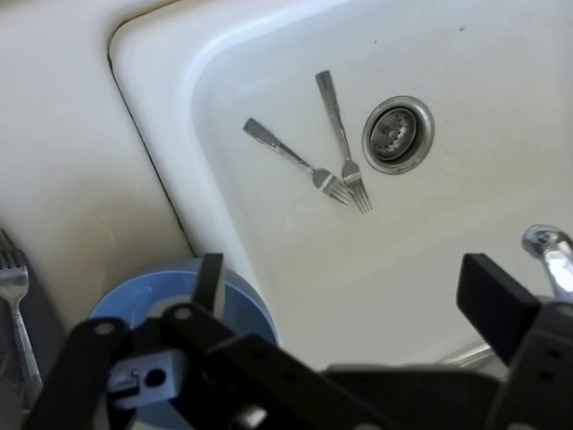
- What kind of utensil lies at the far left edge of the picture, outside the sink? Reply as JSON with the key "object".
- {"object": "fork"}
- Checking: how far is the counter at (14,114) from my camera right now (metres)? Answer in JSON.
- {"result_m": 0.346}
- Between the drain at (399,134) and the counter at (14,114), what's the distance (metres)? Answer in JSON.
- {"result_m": 0.488}
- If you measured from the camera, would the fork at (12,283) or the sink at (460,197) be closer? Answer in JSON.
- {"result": "fork"}
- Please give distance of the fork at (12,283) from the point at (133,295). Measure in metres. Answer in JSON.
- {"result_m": 0.105}
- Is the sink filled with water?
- No, it isn't.
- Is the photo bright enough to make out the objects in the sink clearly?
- Yes, it's bright enough.
